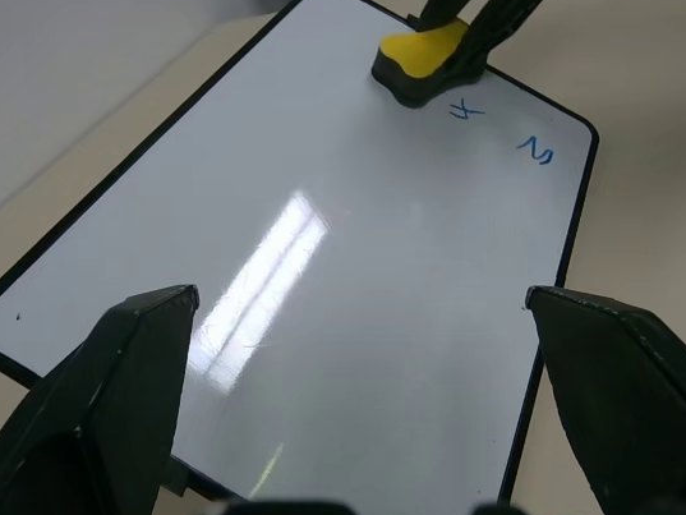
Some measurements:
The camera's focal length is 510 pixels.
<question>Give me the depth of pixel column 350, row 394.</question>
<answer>19.1 cm</answer>
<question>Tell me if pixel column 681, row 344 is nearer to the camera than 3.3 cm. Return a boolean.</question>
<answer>false</answer>
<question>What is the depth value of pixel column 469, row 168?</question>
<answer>27.5 cm</answer>
